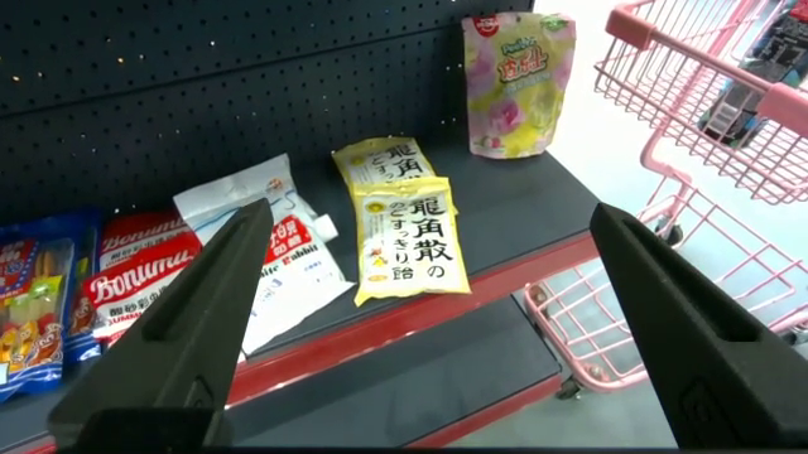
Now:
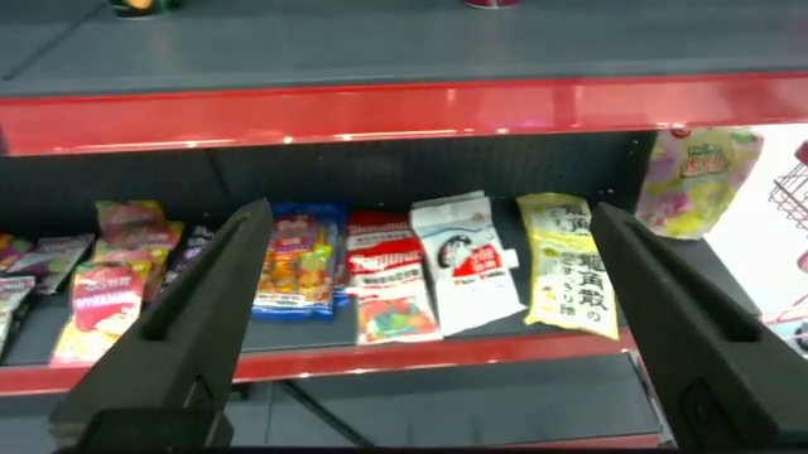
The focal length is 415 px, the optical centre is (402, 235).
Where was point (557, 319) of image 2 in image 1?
[392, 288]
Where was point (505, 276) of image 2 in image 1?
[318, 252]
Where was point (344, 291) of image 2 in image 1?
[89, 337]
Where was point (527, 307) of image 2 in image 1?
[355, 283]
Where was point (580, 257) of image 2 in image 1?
[412, 204]
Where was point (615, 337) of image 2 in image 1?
[467, 290]
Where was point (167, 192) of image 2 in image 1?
out of view
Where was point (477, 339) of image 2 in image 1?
[295, 346]
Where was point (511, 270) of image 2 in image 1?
[328, 242]
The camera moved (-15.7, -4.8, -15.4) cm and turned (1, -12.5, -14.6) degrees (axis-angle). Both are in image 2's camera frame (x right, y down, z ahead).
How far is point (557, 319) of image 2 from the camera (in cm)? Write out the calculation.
Same point in image 1: (392, 288)
Lens distortion: small
With the camera's turn undone = (392, 288) rotated by (-1, 12.5, 14.6) degrees = (468, 304)
Disparity in x = 468 − 557 = -89 px
Pixels from centre = 468 − 402 = 66 px
Depth = (focal length × move right − pixels from centre × move ahead) ÷ disparity = (415 × (-15.7) − 66 × (-15.4)) ÷ (-89) = (-6515.5 − (-1016.4)) ÷ (-89) = -5499.1 ÷ (-89) = 61.8 cm
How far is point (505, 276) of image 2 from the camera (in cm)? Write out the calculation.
Same point in image 1: (318, 252)
Lens distortion: small
With the camera's turn undone = (318, 252) rotated by (-1, 12.5, 14.6) degrees = (406, 249)
Disparity in x = 406 − 505 = -99 px
Pixels from centre = 406 − 402 = 4 px
Depth = (focal length × move right − pixels from centre × move ahead) ÷ disparity = (415 × (-15.7) − 4 × (-15.4)) ÷ (-99) = (-6515.5 − (-61.6)) ÷ (-99) = -6453.9 ÷ (-99) = 65.2 cm
